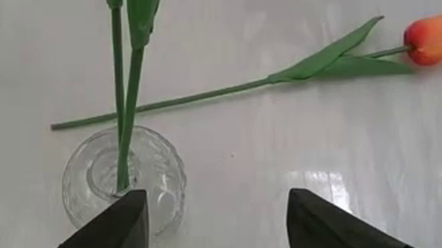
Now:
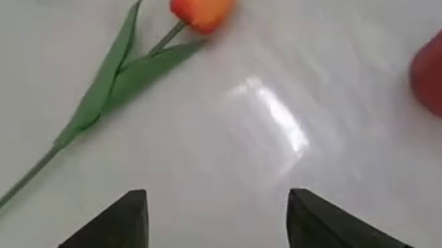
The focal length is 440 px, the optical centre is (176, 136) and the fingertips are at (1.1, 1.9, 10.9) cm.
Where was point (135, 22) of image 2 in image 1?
[369, 30]
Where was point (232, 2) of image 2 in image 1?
out of view
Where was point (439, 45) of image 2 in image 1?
out of view
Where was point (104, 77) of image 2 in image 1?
[327, 54]
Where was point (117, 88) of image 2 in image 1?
[334, 66]
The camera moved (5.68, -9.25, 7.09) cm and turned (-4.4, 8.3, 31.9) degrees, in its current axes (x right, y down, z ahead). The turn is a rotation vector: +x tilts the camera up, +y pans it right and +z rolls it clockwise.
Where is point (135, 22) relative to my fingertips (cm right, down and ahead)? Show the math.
Match in image 1: (369, 30)
Lens distortion: small
Without the rotation = (369, 30) rotated by (4.4, -8.3, -31.9) degrees = (213, -69)
Disparity in y = -69 - 22 = -91 px
Pixels from centre = -69 - 136 = -205 px
Depth = (focal length * move down - pixels from centre * move ahead) / disparity = (440 * (-9.25) - (-205) * 7.09) / (-91) = (-4070 - (-1453.45)) / (-91) = -2616.55 / (-91) = 28.8 cm
Right of the camera = (x - centre x) * depth / focal length = (135 - 176) * 28.8 / 440 = -2.7 cm
Down from the camera = (y - centre y) * depth / focal length = (22 - 136) * 28.8 / 440 = -7.5 cm
From the fingertips = (right, down, depth) - fingertips = (-2.7, -7.5, 28.8) - (1.1, 1.9, 10.9) = (-3.8, -9.4, 17.9) cm
Would closing now pinch that exact spot? no
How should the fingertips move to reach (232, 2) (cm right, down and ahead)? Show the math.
Match in image 1: out of view, so can't triangulate
Depth ~ 26.6 cm
Right of the camera = (x - centre x) * depth / focal length = (232 - 176) * 26.6 / 440 = 3.4 cm
Down from the camera = (y - centre y) * depth / focal length = (2 - 136) * 26.6 / 440 = -8.1 cm
From the fingertips = (right, down, depth) - fingertips = (3.4, -8.1, 26.6) - (1.1, 1.9, 10.9) = (2.3, -10.0, 15.7) cm
Would closing now pinch that exact spot? no
